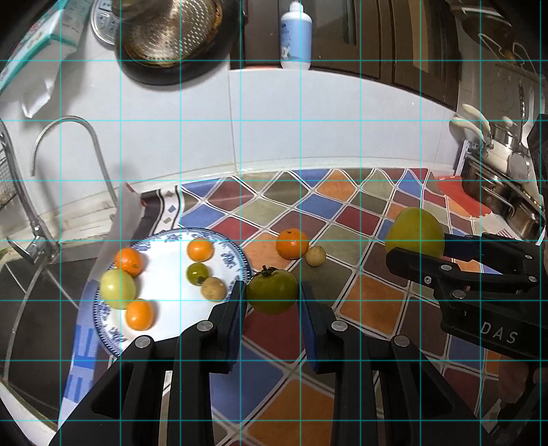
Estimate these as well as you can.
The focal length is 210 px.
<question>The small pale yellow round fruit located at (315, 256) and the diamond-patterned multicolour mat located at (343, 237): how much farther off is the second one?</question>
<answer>5.7 centimeters</answer>
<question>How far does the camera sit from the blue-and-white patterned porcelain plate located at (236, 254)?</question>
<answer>26.9 centimeters</answer>
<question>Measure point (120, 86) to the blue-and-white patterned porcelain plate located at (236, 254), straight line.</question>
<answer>38.0 centimeters</answer>
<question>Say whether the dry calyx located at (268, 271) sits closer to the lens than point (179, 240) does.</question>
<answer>yes</answer>
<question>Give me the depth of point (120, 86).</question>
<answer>23.9 centimeters</answer>
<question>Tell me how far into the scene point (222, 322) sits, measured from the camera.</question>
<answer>8.0 centimeters</answer>
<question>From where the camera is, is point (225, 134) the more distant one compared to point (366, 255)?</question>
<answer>yes</answer>
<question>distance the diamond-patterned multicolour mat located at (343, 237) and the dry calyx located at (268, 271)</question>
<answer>22.1 centimeters</answer>
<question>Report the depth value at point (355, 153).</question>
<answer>43.4 centimeters</answer>
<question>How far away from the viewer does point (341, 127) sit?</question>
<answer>39.0 centimeters</answer>
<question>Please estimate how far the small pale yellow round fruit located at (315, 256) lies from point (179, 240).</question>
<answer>20.1 centimeters</answer>
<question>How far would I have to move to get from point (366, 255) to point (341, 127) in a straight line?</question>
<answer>27.8 centimeters</answer>
